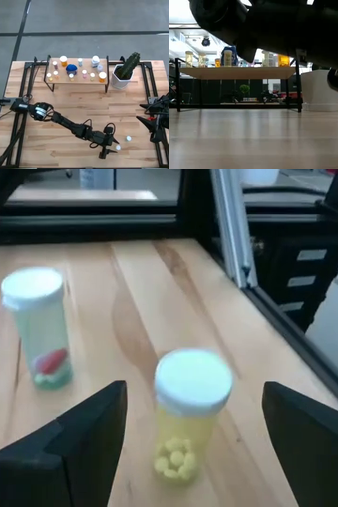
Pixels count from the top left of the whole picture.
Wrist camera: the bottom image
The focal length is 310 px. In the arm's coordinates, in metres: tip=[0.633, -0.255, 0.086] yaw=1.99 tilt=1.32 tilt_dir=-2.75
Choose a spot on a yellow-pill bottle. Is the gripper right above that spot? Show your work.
Yellow-pill bottle: pixel (190, 415)
Spot straight below the gripper: (196, 393)
Gap right in the picture ≈ -0.003 m
Gap up in the picture ≈ -0.012 m
Picture right, in the arm's axes = (cos(yaw), sin(yaw)) = (cos(1.99), sin(1.99)) = (-0.407, 0.913)
Picture up, in the arm's axes = (-sin(yaw), cos(yaw)) = (-0.913, -0.407)
Move = gap right · picture right + gap up · picture up = -0.003 · (-0.407, 0.913) + (-0.012) · (-0.913, -0.407) = (0.012, 0.002) m
Target = tip + move = (0.633, -0.255) + (0.012, 0.002) = (0.645, -0.253) m
Distance to move = √(0.012² + 0.002²) = 0.012 m
Lined up (within 0.02 m)? 0.012 < 0.02, so yes
